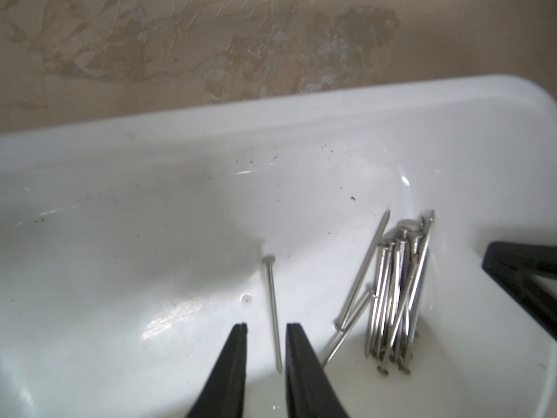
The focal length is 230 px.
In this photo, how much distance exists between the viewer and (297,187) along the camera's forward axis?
0.481 ft

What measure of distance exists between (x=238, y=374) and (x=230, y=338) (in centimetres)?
1.4

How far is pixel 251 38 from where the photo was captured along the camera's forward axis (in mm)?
141

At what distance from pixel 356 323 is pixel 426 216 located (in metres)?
0.078

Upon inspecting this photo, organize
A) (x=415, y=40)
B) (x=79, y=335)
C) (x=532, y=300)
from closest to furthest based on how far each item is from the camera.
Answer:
(x=532, y=300)
(x=79, y=335)
(x=415, y=40)

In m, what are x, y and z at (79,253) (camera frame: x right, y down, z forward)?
(-0.103, 0.021, 0.117)

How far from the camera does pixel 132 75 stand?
0.144 meters

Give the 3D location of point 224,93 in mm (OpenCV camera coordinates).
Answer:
(-34, -68, 144)

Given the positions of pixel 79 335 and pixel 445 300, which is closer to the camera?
pixel 79 335

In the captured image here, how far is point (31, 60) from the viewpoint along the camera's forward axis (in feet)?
0.470

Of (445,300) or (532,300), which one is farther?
(445,300)

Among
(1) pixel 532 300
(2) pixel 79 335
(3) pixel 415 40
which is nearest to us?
(1) pixel 532 300

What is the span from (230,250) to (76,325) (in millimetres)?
86

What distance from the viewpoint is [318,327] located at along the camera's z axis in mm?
157

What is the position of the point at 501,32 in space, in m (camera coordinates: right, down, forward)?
(0.131, -0.097, 0.140)

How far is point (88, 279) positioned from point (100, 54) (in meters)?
0.129

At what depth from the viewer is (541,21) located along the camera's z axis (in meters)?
0.139

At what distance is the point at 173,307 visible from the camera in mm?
135

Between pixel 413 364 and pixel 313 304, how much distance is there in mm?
76

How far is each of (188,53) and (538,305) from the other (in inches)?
8.25

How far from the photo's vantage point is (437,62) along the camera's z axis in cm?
14.1

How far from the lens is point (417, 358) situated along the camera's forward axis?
15.9 centimetres
